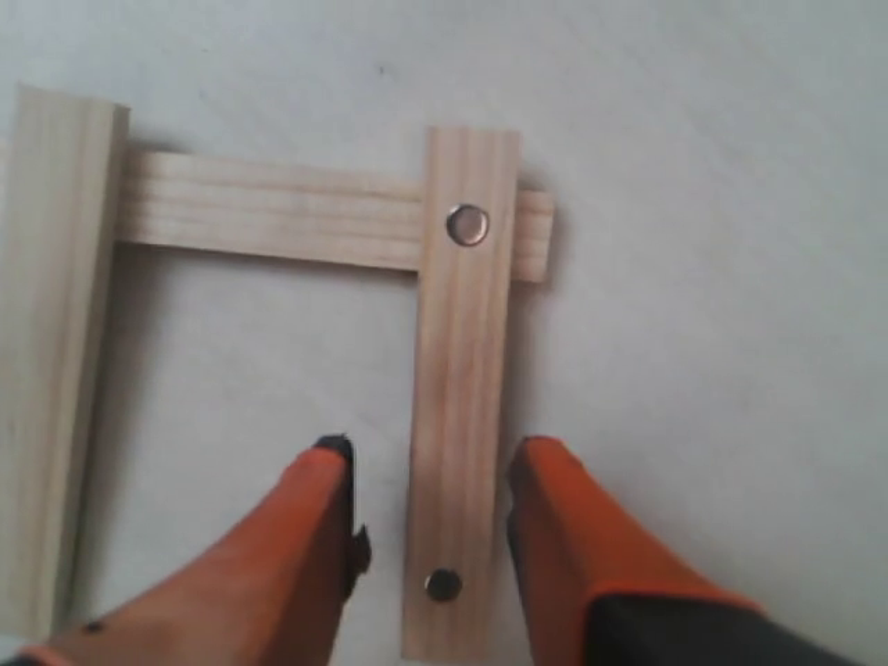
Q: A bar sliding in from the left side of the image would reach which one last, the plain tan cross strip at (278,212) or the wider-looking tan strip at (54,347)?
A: the plain tan cross strip
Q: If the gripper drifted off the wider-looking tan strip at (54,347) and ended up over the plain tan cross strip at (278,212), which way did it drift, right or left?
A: right
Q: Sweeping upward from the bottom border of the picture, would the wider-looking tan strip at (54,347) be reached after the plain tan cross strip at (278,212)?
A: no
